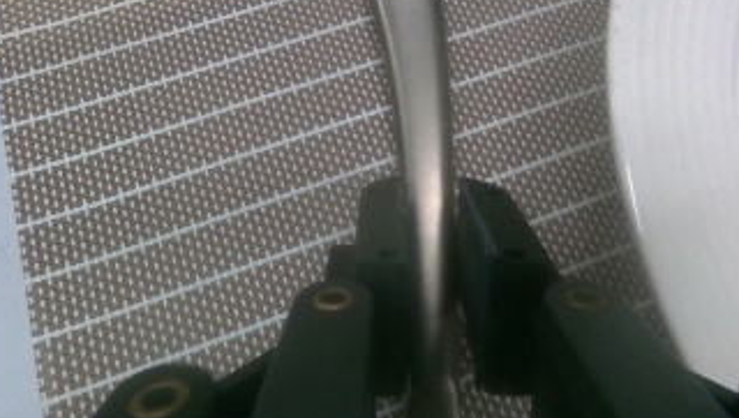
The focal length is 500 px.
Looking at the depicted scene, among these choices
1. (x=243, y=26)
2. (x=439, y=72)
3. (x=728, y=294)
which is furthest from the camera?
(x=243, y=26)

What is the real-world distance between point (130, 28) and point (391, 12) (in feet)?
0.219

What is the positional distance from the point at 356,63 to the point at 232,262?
55 mm

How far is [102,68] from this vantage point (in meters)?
0.121

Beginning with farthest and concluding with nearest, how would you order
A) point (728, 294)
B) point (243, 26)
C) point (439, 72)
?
point (243, 26)
point (439, 72)
point (728, 294)

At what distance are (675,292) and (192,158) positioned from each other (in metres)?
0.100

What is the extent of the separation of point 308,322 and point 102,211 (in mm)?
70

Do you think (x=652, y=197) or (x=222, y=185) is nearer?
(x=652, y=197)

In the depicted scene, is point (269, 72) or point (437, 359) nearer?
point (437, 359)

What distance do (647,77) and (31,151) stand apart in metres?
0.131

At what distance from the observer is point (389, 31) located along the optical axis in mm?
108

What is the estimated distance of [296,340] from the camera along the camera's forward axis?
0.210 ft

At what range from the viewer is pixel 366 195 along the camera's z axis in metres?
0.097

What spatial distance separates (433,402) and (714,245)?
54mm

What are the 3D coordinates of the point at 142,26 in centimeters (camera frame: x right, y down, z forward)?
(-5.7, -4.6, 12.4)

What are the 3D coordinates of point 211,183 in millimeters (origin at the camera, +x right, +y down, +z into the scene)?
(-36, -6, 115)

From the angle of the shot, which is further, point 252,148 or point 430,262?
point 252,148

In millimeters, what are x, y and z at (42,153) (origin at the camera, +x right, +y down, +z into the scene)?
(-75, -13, 116)

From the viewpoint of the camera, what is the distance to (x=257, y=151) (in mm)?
117

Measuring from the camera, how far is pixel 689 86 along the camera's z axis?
0.089 meters

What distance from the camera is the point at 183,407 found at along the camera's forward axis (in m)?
0.057

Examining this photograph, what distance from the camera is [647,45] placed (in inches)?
3.47

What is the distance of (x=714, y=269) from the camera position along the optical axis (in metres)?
0.080
